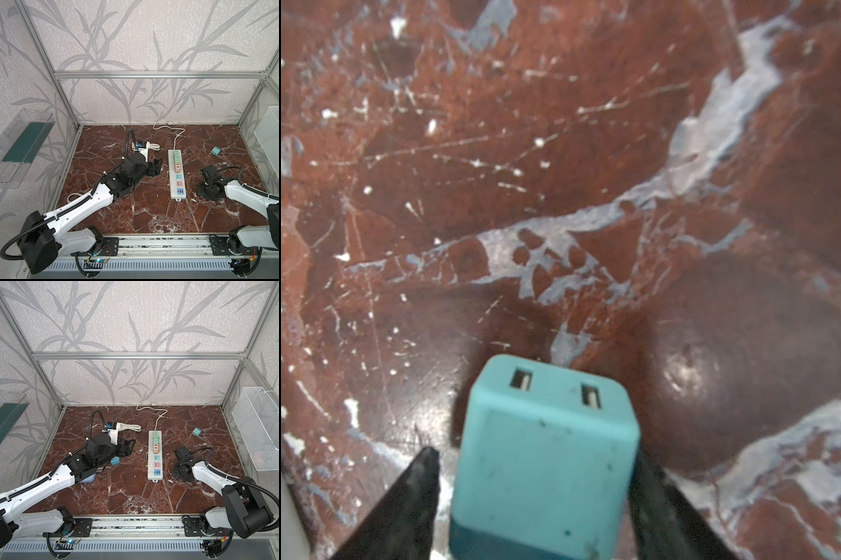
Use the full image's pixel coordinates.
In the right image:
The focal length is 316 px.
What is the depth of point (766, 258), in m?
0.082
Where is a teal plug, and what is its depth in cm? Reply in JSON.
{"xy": [548, 426], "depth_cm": 7.1}
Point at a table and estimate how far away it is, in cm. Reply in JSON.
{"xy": [577, 145], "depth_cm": 8.3}
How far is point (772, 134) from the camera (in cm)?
7.6
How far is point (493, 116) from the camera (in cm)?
8.4
